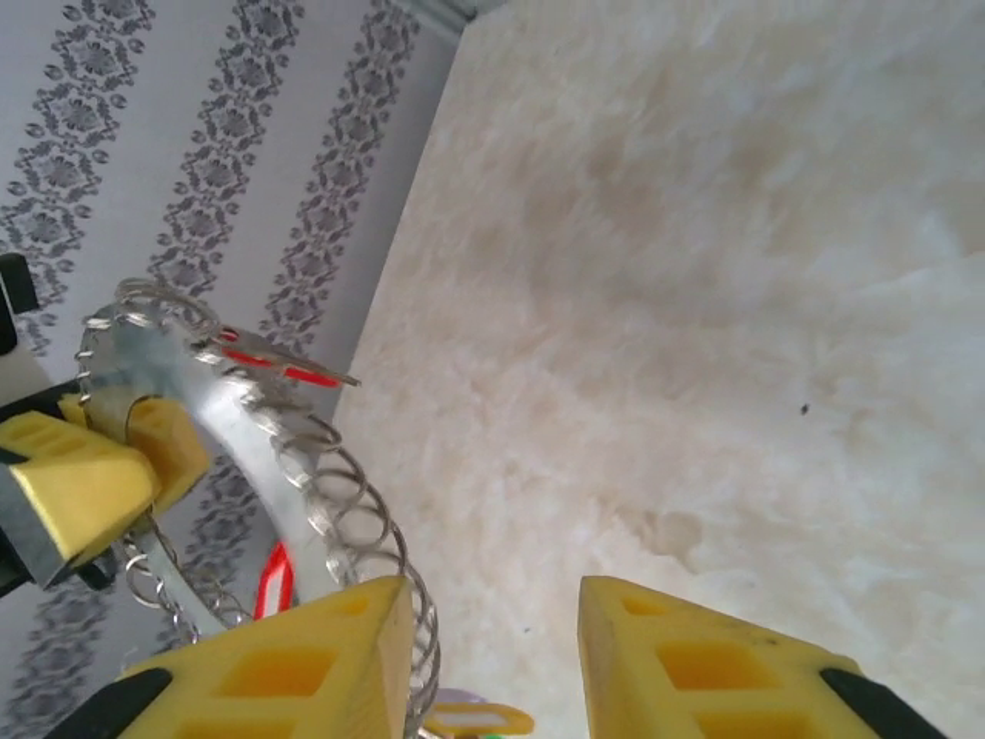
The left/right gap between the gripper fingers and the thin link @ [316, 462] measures 4.1 cm to the left.
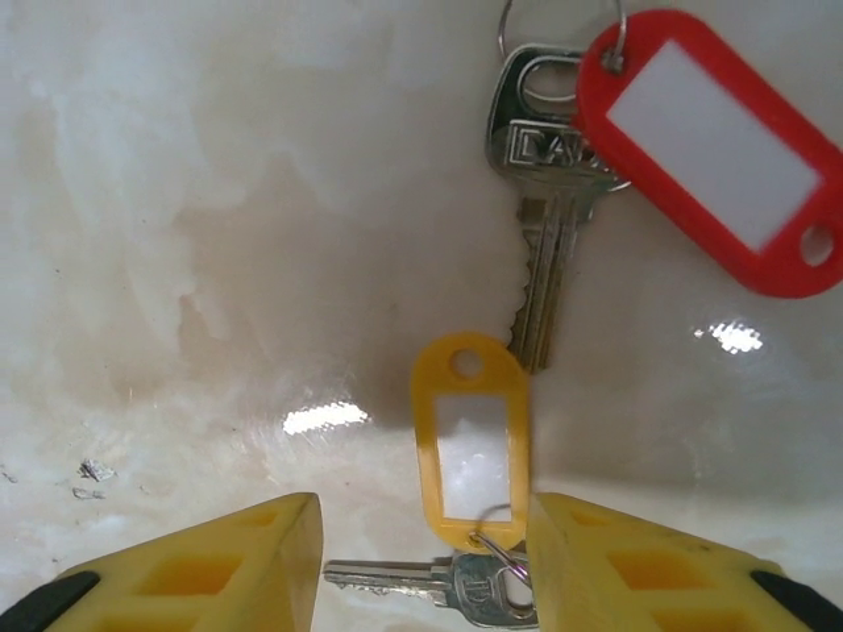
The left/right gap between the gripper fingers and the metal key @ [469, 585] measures 1.0 cm to the right.
